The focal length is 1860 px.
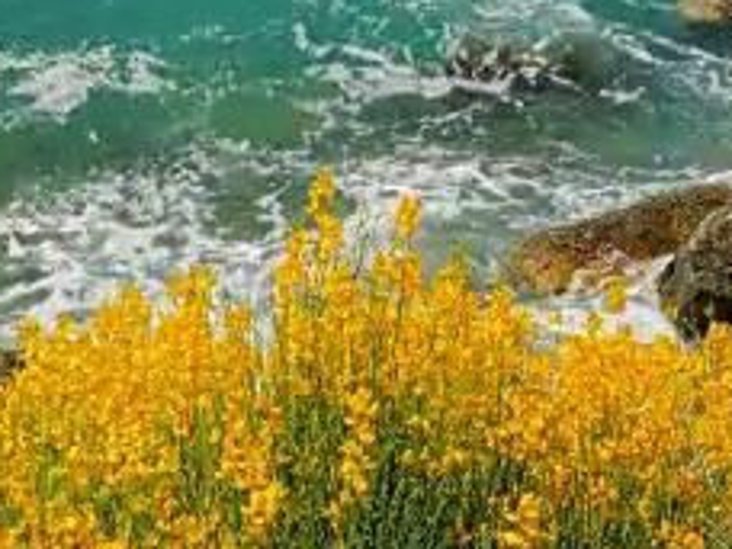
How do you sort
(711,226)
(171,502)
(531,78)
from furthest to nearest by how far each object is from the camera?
(531,78)
(711,226)
(171,502)

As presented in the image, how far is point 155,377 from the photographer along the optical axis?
23.6ft

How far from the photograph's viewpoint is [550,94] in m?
20.0

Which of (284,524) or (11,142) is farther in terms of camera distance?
(11,142)

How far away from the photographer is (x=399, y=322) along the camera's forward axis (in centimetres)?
755

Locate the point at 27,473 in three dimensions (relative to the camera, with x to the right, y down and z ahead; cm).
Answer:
(-125, 74, 683)

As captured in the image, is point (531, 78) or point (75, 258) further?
point (531, 78)

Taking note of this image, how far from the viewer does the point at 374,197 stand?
18065mm

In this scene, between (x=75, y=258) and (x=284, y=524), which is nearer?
(x=284, y=524)

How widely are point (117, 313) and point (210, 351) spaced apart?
46 cm

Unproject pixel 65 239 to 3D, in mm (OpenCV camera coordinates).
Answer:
(-2819, -328, 17380)

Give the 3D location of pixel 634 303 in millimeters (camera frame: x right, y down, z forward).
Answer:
(2304, 244, 16597)

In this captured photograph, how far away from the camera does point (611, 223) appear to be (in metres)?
17.3

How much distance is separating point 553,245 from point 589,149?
2.34 metres

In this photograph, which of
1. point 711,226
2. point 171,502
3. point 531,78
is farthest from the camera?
point 531,78

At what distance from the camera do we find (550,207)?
18053mm

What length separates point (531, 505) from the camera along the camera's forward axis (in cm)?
680

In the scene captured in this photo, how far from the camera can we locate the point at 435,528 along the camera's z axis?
6975 mm

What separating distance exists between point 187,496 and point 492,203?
11.4 metres

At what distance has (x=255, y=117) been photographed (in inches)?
766

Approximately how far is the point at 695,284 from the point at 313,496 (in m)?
9.33

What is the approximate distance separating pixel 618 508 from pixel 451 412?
759 millimetres

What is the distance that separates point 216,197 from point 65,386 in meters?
11.0
